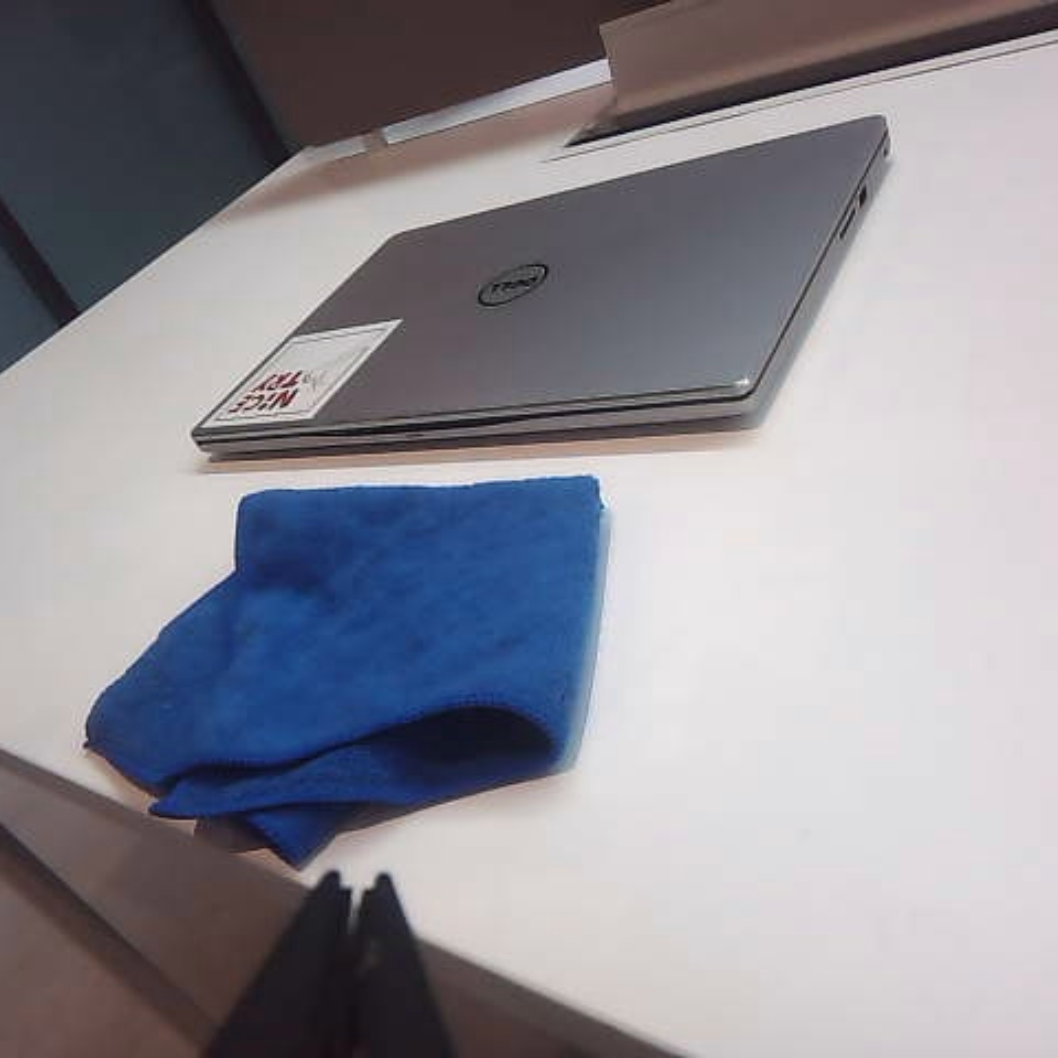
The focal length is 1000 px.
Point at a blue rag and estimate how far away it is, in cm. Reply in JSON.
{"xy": [386, 640], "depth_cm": 33.5}
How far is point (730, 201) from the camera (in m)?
0.485
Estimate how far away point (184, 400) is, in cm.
67.2
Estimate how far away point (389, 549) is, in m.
0.377
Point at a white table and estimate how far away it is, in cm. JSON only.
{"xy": [882, 640], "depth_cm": 26.7}
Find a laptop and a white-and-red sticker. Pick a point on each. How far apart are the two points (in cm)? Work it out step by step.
Laptop: at (618, 298), depth: about 45.4 cm
White-and-red sticker: at (303, 375), depth: about 54.8 cm
Offset across the image: about 15.8 cm
Depth offset = 54.8 - 45.4 = 9.4 cm
Total distance = sqrt(offset across the image^2 + depth offset^2) = sqrt(15.8^2 + 9.4^2) = 18.4 cm
